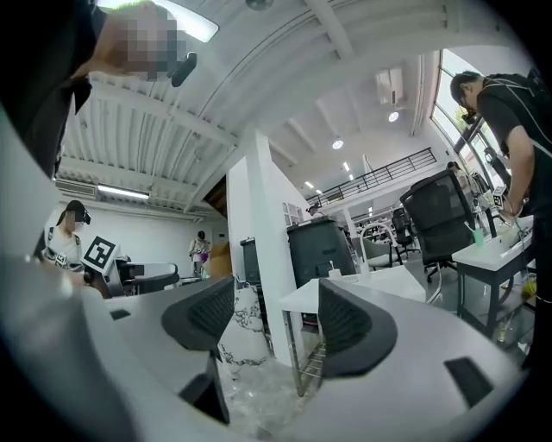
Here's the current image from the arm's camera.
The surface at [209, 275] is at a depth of 5.5 ft.
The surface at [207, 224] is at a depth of 13.2 ft.
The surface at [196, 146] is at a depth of 5.8 ft.
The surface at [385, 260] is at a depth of 3.6 ft.
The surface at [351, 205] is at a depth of 17.4 ft.
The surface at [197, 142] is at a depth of 5.6 ft.
